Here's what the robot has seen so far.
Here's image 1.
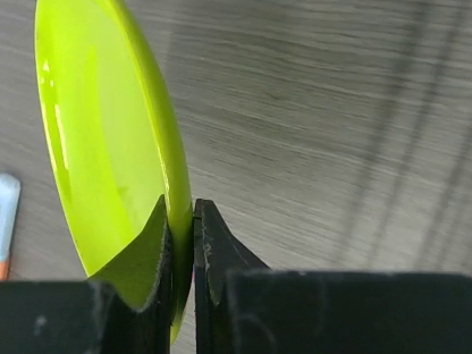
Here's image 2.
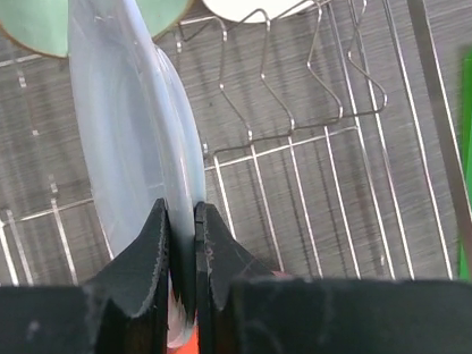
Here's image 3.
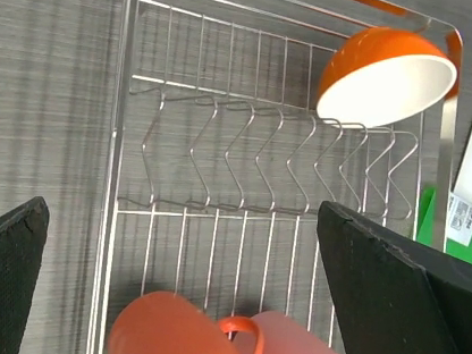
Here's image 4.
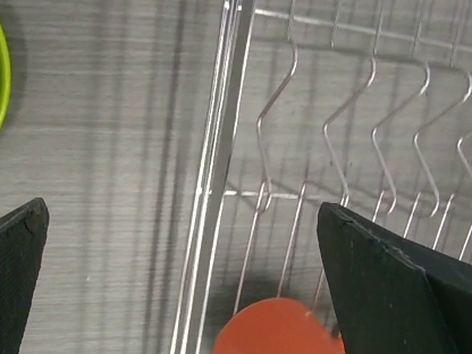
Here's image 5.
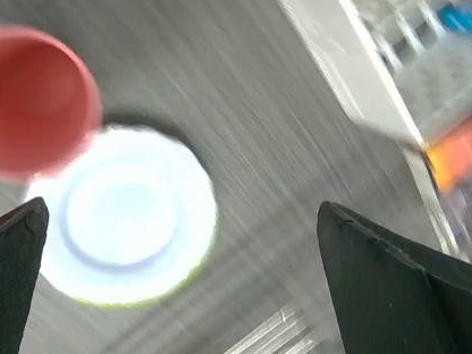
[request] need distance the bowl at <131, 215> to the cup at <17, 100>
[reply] 122 mm
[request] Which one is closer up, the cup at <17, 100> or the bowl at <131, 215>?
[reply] The cup
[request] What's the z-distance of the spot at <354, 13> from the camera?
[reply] 274 mm
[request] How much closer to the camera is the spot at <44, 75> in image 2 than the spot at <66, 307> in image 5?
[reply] 55 mm
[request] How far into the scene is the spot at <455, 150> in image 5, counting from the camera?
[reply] 417 mm
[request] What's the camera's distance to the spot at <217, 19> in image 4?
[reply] 280 mm
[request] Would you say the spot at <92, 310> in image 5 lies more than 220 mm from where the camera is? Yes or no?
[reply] Yes
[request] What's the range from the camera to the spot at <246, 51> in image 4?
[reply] 291 mm
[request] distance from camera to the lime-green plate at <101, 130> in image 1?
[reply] 208 mm
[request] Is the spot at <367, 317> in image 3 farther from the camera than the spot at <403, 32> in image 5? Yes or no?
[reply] No
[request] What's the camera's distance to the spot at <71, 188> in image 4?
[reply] 282 mm
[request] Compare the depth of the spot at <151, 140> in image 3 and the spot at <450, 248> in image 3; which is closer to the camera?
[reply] The spot at <151, 140> in image 3
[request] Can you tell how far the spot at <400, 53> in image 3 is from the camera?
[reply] 351 mm
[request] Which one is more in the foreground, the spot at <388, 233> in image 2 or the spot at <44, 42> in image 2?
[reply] The spot at <44, 42> in image 2
